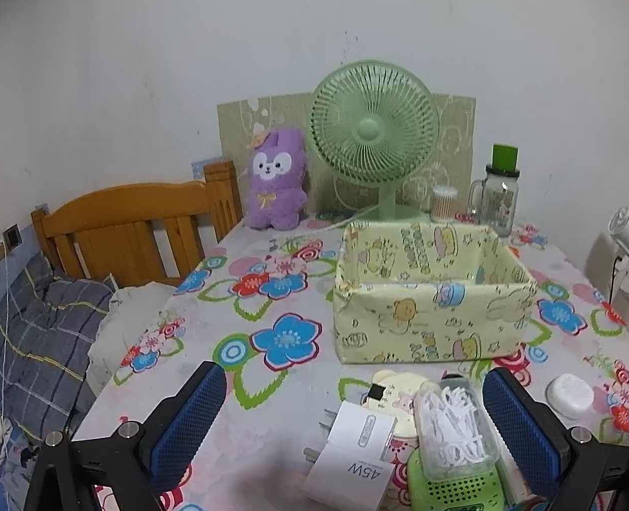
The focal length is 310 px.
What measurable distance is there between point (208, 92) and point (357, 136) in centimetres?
43.6

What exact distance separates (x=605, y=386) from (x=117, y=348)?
28.25 inches

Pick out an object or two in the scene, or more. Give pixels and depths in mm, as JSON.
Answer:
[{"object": "green desk fan", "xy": [373, 146], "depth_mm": 454}, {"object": "cotton swab jar", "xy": [443, 204], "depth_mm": 611}, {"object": "purple plush", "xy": [277, 181], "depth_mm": 626}, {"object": "cream round case", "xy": [400, 403], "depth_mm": 247}, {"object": "small white case", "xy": [570, 395], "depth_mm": 196}, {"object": "green lid", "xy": [505, 156], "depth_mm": 488}]

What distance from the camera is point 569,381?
0.685 ft

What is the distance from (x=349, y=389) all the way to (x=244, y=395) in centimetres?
10.6

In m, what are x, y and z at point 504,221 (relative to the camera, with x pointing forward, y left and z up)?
(0.530, -0.374, 0.073)

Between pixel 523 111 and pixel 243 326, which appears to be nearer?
pixel 243 326

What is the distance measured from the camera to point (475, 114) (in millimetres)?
579

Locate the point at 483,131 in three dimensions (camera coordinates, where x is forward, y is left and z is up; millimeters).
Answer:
(592, -374, 293)

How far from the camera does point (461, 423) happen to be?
0.200 m

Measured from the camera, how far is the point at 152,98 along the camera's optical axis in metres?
0.664

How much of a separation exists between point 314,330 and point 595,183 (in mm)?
835

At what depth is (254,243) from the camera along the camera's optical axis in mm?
609

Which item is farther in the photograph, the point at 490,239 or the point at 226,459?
the point at 490,239

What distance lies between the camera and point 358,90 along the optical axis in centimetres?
42.7

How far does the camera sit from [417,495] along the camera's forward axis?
0.547ft

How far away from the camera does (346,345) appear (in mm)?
293

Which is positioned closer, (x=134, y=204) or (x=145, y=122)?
(x=145, y=122)
